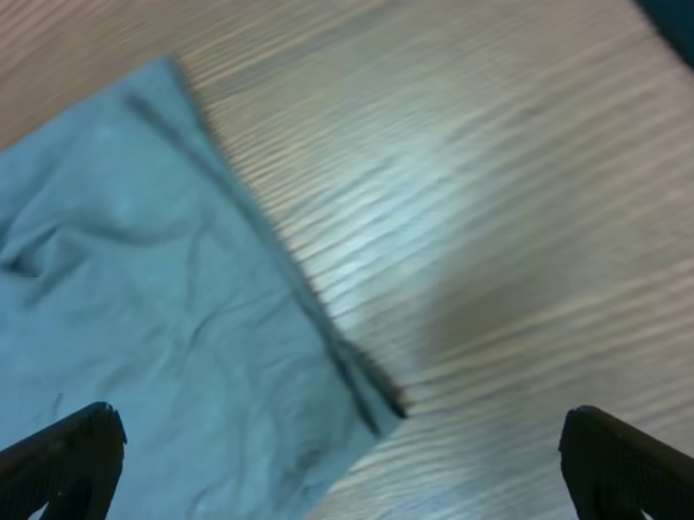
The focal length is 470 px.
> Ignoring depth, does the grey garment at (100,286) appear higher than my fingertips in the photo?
Yes.
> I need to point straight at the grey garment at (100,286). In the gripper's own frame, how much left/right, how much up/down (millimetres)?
Left 161 mm, down 74 mm.
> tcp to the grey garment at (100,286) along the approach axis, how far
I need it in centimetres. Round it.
~20 cm.
